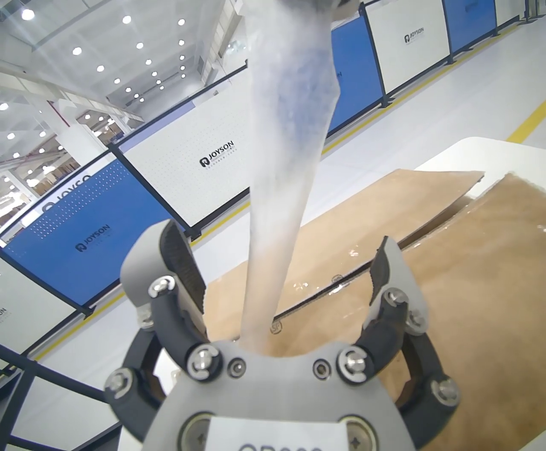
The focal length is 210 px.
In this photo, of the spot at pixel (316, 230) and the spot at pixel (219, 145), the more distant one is the spot at pixel (219, 145).
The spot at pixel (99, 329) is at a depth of 1.82 m.
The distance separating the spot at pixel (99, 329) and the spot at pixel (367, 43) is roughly 4.07 m.
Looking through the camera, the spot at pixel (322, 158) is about 2.28 m away.
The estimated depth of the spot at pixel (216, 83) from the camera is 1.87 m.
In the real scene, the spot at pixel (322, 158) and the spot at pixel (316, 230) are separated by 2.21 m, point to point.
